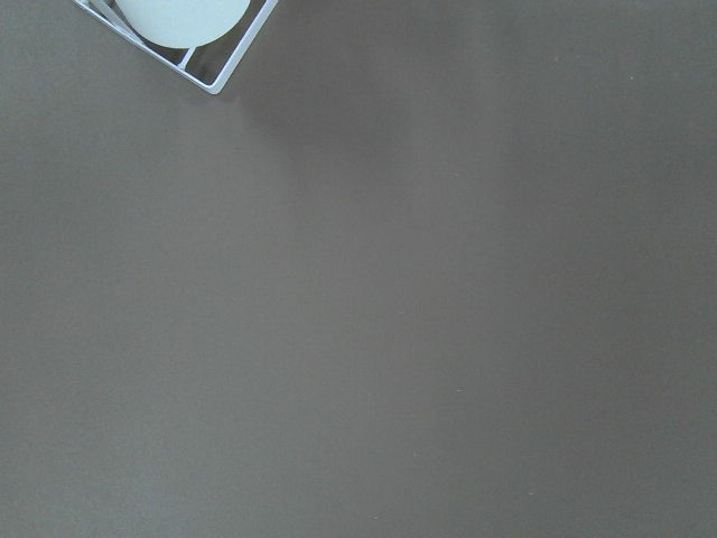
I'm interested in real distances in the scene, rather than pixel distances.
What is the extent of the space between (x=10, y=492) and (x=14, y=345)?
105mm

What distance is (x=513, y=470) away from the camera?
1.222ft

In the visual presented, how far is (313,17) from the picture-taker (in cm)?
36.8

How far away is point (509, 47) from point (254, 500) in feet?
1.210

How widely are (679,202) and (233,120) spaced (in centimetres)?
32.3

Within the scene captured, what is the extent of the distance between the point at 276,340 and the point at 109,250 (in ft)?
0.440

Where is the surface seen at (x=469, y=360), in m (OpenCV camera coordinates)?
(0.079, 0.063, 0.371)

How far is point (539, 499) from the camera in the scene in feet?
1.223

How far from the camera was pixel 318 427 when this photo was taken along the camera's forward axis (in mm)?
371

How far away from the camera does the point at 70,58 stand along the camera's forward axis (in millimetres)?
367

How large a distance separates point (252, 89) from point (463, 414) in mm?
275

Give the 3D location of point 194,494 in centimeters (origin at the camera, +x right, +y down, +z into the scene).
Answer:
(-11.7, 15.9, 37.1)

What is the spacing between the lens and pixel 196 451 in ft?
1.216

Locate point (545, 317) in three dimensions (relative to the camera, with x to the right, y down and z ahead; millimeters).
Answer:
(132, 33, 371)

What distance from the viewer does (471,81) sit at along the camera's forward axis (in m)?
0.369

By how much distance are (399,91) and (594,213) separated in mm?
163

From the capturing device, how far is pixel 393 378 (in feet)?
1.218

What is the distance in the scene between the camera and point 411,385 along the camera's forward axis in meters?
0.371
